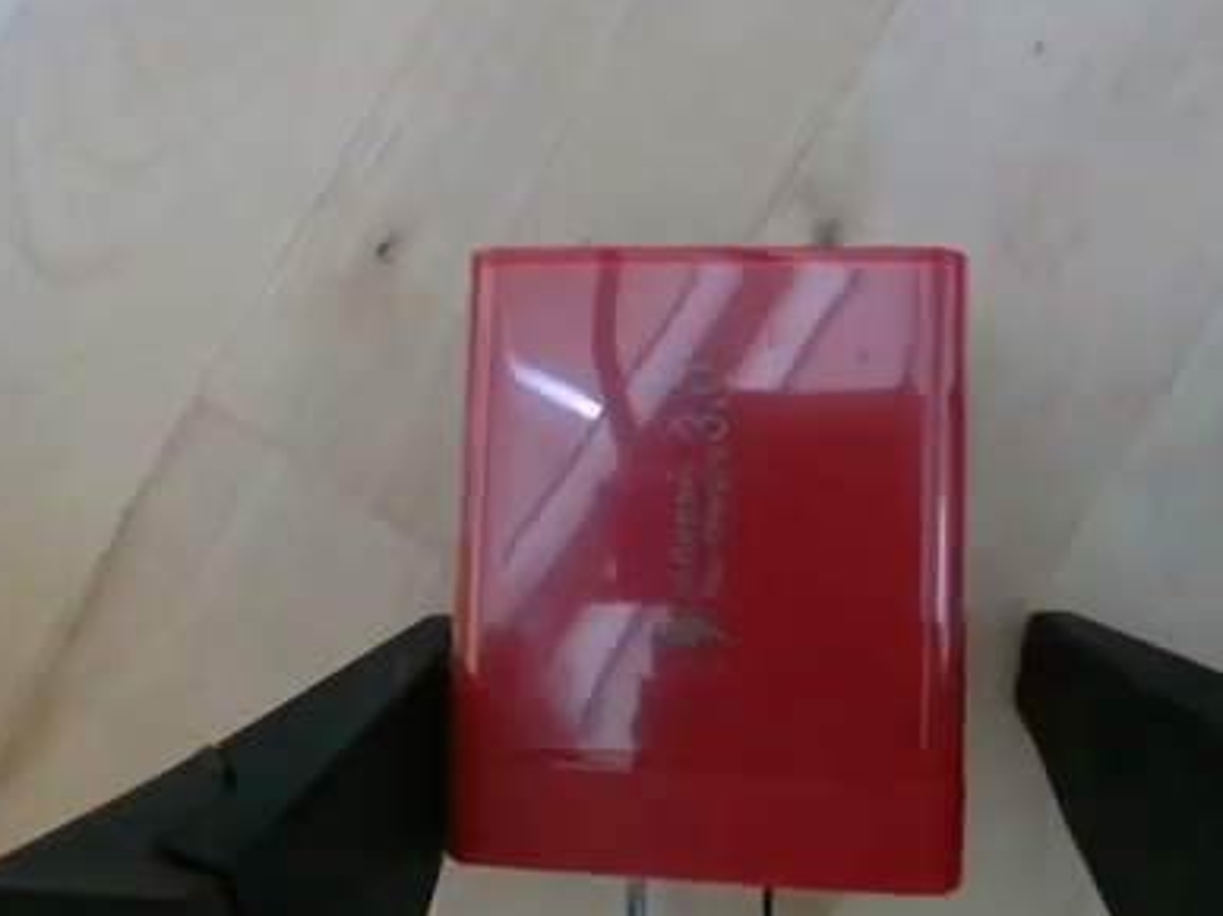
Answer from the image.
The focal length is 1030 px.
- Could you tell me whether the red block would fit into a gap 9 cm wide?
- Yes
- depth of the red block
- About 8.5 cm
